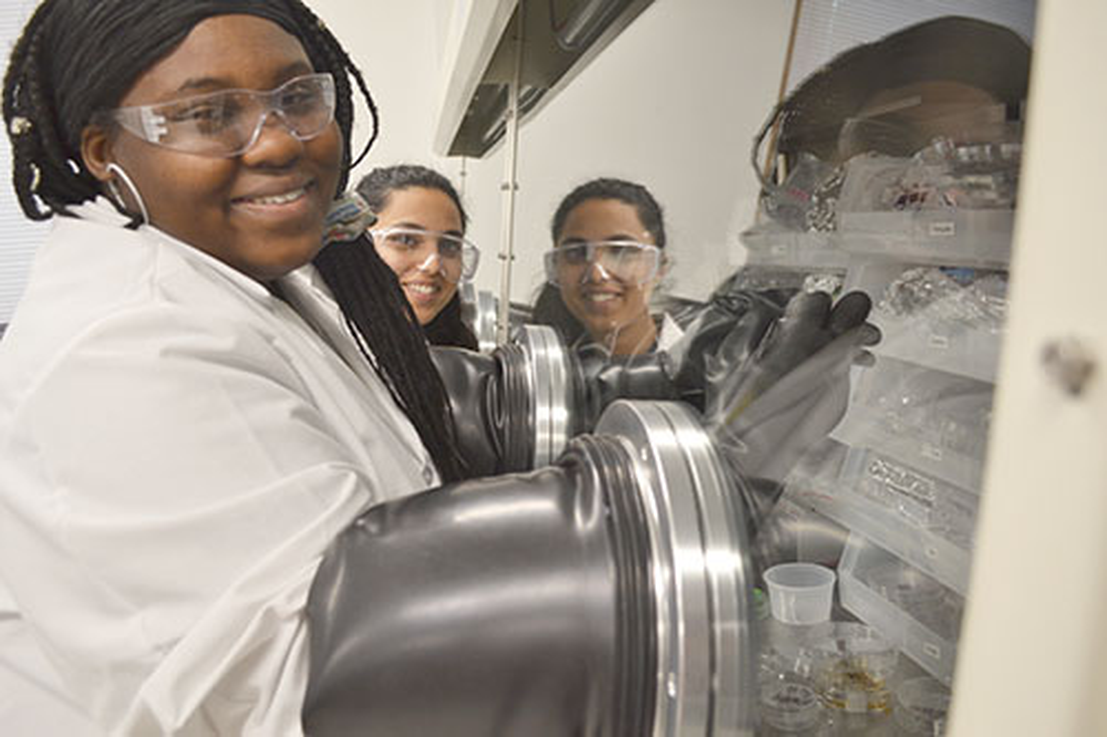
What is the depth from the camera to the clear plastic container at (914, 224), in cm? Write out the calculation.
Edges: (838, 202), (1013, 227)
Actual size parallel to the image plane ≈ 10.2 cm
Size in the image = √((1013 − 838)² + (227 − 202)²) = 177 px
Focal length ≈ 740 px
Distance = focal length × actual size ÷ size in the image = 740 × 10.2 ÷ 177 = 42.6 cm
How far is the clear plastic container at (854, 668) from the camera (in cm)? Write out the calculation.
Edges: (853, 621), (853, 714)
Actual size parallel to the image plane ≈ 6.1 cm
Size in the image = 714 − 621 = 93 px
Distance = focal length × actual size ÷ size in the image = 740 × 6.1 ÷ 93 = 48.5 cm
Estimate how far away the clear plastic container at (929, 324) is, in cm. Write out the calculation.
Edges: (869, 318), (1005, 318)
Actual size parallel to the image plane ≈ 7.6 cm
Size in the image = 1005 − 869 = 136 px
Distance = focal length × actual size ÷ size in the image = 740 × 7.6 ÷ 136 = 41.4 cm
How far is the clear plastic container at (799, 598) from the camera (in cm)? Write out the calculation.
Edges: (762, 580), (836, 580)
Actual size parallel to the image plane ≈ 4.8 cm
Size in the image = 836 − 762 = 74 px
Distance = focal length × actual size ÷ size in the image = 740 × 4.8 ÷ 74 = 48.0 cm
